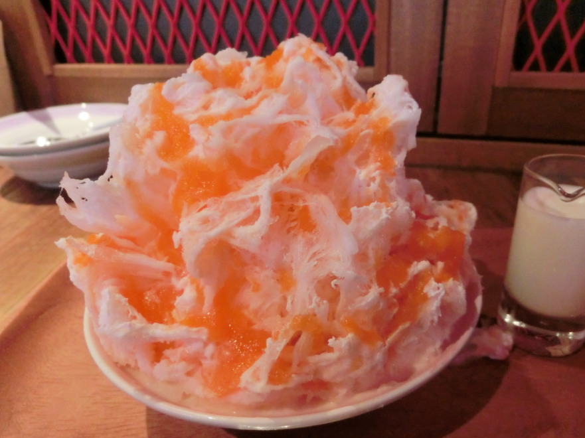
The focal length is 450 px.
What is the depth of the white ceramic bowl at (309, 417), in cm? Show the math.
Endpoints: (84, 339), (477, 321)
Actual size ~ 19.9 cm
Size in pixels = sqrt((477 - 84)**2 + (339 - 321)**2) = 393 px
Distance from the camera = focal length * actual size / size in pixels = 450 * 19.9 / 393 = 22.8 cm
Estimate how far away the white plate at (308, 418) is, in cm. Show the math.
Endpoints: (82, 330), (482, 309)
Actual size ~ 20.3 cm
Size in pixels = sqrt((482 - 82)**2 + (330 - 309)**2) = 401 px
Distance from the camera = focal length * actual size / size in pixels = 450 * 20.3 / 401 = 22.8 cm
